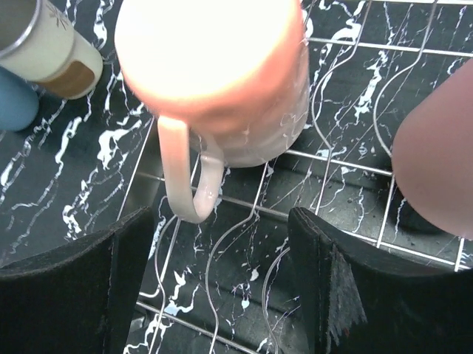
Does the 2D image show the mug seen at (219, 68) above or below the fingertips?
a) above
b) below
a
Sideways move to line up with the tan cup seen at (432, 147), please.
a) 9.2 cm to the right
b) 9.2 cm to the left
a
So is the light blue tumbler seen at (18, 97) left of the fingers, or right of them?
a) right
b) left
b
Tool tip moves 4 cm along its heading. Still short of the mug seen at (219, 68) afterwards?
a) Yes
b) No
b
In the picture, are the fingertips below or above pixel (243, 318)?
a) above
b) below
a
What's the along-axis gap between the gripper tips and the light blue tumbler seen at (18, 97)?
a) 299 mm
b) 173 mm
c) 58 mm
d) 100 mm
b
